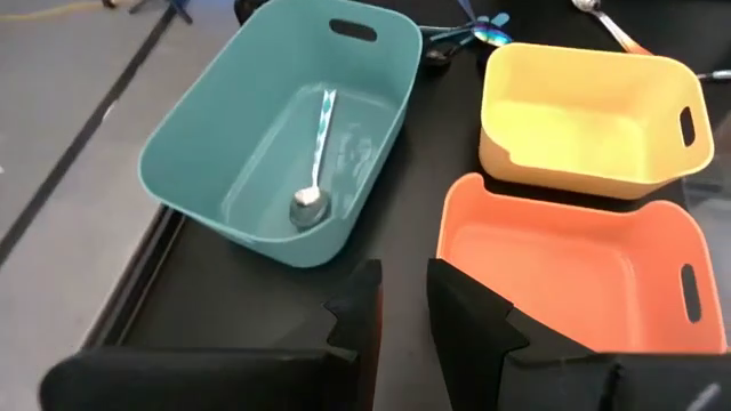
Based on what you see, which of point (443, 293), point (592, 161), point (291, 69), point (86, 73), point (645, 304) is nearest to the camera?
point (443, 293)

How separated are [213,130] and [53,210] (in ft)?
4.955

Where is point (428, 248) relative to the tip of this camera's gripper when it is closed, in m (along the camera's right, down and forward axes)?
(0.052, 0.022, 0.276)

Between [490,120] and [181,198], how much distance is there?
1.146 feet

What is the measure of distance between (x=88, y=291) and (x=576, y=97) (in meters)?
1.514

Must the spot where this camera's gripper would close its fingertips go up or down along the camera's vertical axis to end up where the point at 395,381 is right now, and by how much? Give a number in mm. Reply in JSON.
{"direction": "down", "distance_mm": 137}

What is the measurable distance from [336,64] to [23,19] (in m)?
2.584

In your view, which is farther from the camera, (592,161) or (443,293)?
(592,161)

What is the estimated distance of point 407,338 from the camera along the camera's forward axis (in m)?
0.347

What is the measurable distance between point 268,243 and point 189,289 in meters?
0.160

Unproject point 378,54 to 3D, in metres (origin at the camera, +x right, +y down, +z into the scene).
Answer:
(0.011, -0.180, 0.429)

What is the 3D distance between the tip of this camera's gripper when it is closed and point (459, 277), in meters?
0.023

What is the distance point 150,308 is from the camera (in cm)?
37.7

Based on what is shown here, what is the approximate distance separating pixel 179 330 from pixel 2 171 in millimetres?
1819

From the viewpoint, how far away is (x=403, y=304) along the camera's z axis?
1.187 feet

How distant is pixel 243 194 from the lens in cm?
42.3

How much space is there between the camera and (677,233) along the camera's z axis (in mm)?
304

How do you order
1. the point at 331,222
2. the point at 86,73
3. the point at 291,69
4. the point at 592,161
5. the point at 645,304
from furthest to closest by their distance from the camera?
the point at 86,73
the point at 291,69
the point at 592,161
the point at 645,304
the point at 331,222

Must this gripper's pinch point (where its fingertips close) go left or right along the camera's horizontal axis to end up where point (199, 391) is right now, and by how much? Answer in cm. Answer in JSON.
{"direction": "left", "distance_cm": 2.7}

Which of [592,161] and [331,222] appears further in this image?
[592,161]

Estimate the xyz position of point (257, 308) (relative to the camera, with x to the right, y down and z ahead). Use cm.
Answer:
(-11.2, 10.0, 37.0)

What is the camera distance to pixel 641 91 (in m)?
0.404

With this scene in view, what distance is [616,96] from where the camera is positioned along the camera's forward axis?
0.417m

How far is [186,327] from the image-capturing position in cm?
36.7

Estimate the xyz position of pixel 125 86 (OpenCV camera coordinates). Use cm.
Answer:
(-115.2, -58.1, 172.9)

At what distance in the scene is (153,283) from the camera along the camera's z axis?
1.276ft

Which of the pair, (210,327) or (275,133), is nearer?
(210,327)
